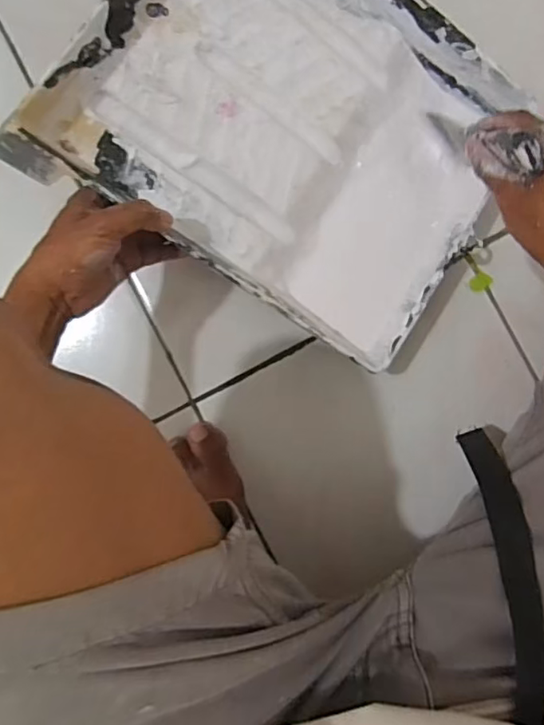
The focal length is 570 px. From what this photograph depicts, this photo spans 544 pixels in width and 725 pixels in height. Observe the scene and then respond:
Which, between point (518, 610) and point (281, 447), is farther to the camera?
point (281, 447)

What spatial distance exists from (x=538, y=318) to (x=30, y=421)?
19.19 inches

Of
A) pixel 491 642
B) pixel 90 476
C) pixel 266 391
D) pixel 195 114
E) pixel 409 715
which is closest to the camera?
pixel 90 476

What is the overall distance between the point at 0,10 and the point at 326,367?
488 millimetres

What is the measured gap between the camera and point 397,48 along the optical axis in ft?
1.587

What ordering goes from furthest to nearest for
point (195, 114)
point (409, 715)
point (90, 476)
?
point (195, 114) → point (409, 715) → point (90, 476)

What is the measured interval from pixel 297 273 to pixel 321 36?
0.213 m

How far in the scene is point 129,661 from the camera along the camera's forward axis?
24.6 cm

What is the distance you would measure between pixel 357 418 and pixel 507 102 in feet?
1.105

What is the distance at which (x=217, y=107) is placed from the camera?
451mm

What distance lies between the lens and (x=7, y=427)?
19.7cm

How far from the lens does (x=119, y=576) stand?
0.761ft

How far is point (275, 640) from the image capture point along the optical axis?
30.6cm

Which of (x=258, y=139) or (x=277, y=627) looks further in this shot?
(x=258, y=139)

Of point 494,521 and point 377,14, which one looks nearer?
point 494,521

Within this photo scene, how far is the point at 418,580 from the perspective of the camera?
371mm

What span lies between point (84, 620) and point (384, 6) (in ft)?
1.671

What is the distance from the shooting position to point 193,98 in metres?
0.446

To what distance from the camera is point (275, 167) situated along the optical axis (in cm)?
47.5

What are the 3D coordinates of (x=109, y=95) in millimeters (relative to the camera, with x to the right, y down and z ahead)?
(-126, -208, 428)

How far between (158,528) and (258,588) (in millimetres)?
93

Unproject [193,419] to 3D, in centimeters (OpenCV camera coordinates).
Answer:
(-7.2, 5.0, 55.7)

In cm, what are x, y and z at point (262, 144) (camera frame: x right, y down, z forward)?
(-0.9, -18.8, 46.7)
